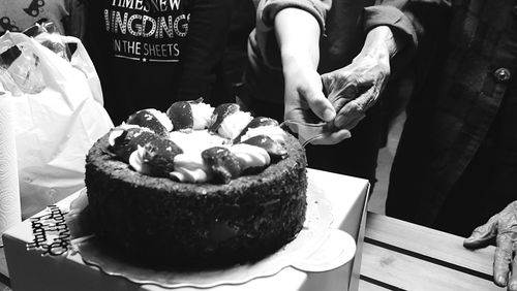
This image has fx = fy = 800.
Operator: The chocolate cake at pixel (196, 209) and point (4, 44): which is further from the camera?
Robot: Point (4, 44) is further away.
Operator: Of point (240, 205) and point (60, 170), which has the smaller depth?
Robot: That would be point (240, 205).
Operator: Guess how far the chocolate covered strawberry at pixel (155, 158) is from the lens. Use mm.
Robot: Maybe 788 mm.
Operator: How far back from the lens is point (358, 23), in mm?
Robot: About 1158 mm from the camera.
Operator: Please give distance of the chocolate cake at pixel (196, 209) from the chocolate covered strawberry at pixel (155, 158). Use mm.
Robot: Just about 67 mm.
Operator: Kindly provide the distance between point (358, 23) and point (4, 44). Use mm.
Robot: I get 491 mm.
